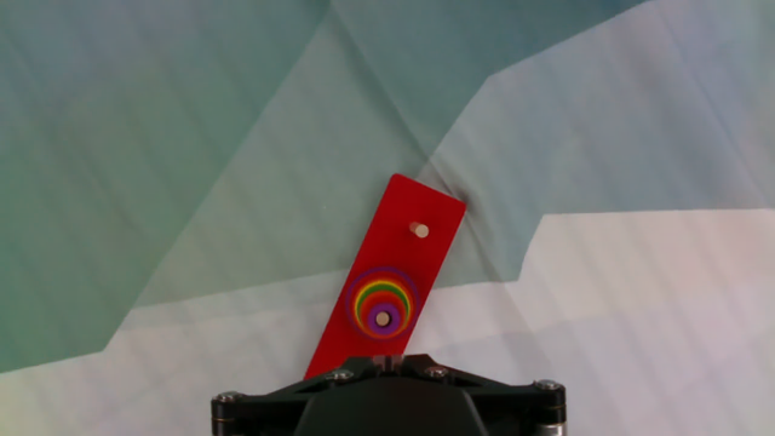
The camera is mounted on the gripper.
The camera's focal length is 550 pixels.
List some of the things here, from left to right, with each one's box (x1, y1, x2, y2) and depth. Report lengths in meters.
1. red wooden peg board: [305, 174, 465, 378]; 0.380 m
2. rainbow stacking ring: [346, 266, 418, 340]; 0.344 m

